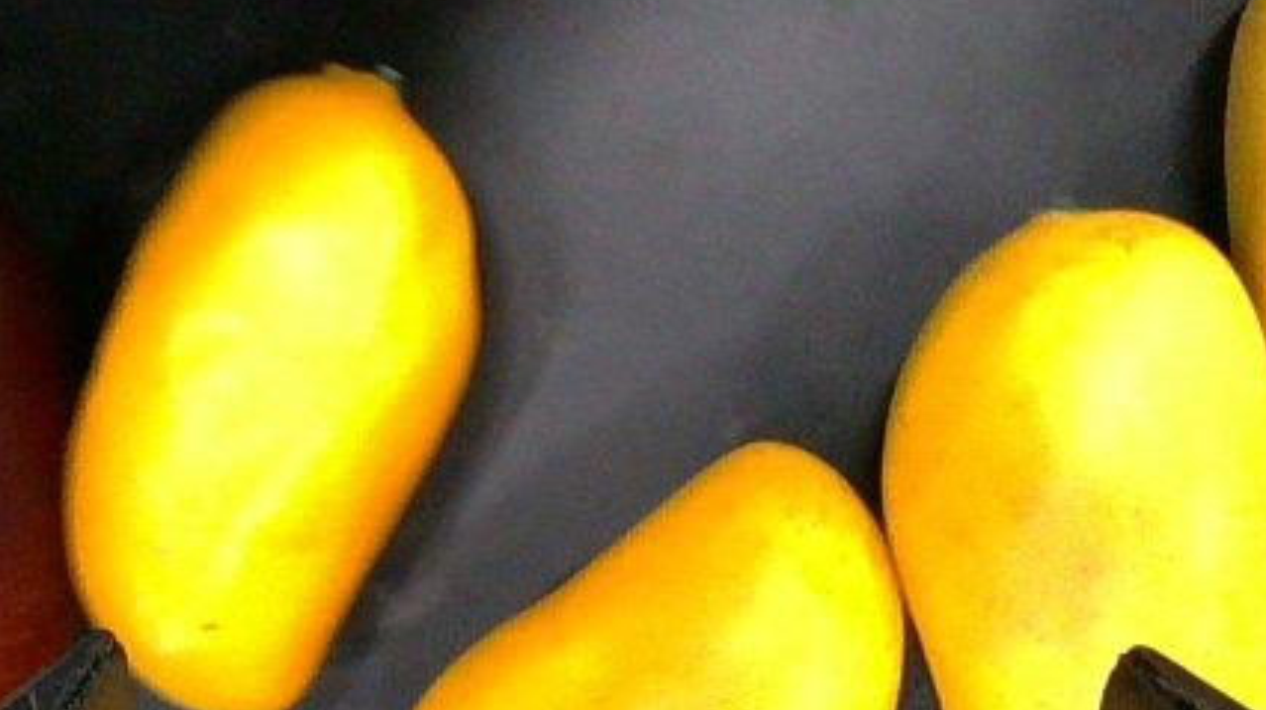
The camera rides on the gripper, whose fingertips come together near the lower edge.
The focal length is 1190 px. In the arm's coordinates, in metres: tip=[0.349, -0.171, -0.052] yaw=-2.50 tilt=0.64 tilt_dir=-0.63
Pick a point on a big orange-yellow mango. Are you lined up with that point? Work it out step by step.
Big orange-yellow mango: at (1089, 470)
Going straight down, the gripper lands at: (689, 607)
Error right in the image ≈ 0.059 m
Error up in the image ≈ 0.022 m
Image right, in the arm's axes = (cos(yaw), sin(yaw)) = (cos(-2.50), sin(-2.50)) = (-0.801, -0.598)
Image up, in the arm's axes = (-sin(yaw), cos(yaw)) = (0.598, -0.801)
Move = error right × image right + error up × image up = 0.059 × (-0.801, -0.598) + 0.022 × (0.598, -0.801) = (-0.034, -0.053) m
New position = tip + move = (0.349, -0.171) + (-0.034, -0.053) = (0.315, -0.224) m
Distance to move = √((-0.034)² + (-0.053)²) = 0.063 m
Lined up (within 0.02 m)? 0.063 ≥ 0.02, so no
